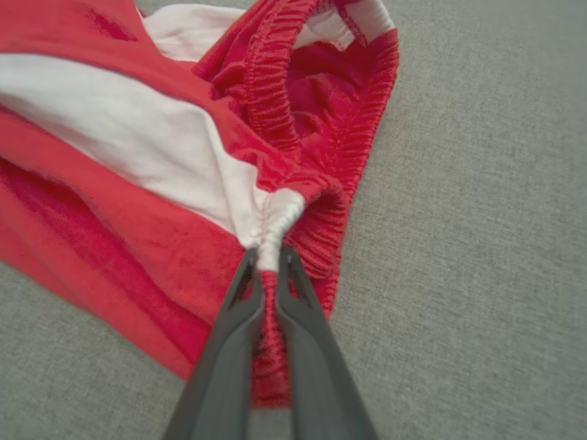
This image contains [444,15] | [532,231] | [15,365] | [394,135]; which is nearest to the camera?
[15,365]

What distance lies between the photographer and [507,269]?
0.422 ft

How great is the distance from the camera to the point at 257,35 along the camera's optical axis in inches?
4.84

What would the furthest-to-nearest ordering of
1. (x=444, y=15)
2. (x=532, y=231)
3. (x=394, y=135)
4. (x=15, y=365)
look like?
1. (x=444, y=15)
2. (x=394, y=135)
3. (x=532, y=231)
4. (x=15, y=365)

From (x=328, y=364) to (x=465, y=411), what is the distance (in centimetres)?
6.9

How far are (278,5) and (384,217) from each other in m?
0.09

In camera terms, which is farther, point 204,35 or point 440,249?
point 204,35

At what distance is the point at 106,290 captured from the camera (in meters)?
0.11

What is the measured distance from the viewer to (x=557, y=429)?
10.4cm

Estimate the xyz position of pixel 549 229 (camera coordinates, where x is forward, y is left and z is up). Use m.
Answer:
(0.139, -0.097, -0.004)

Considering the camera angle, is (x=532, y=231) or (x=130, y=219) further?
(x=532, y=231)

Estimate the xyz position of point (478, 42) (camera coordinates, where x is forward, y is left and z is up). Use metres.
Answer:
(0.211, -0.107, 0.104)

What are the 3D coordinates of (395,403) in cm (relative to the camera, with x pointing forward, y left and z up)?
(10.6, -3.1, -5.6)

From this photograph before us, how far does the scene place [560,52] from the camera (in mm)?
216

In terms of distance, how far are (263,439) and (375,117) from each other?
4.96 inches

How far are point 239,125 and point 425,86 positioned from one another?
0.369 feet

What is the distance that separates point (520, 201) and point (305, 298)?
0.11 meters

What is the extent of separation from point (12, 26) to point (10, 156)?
0.06 metres

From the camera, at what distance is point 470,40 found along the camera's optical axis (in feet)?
0.69

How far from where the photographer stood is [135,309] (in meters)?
0.11

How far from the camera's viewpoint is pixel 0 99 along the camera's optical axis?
0.12 meters

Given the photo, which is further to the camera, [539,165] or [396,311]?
[539,165]

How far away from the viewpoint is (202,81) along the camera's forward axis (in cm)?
12.5
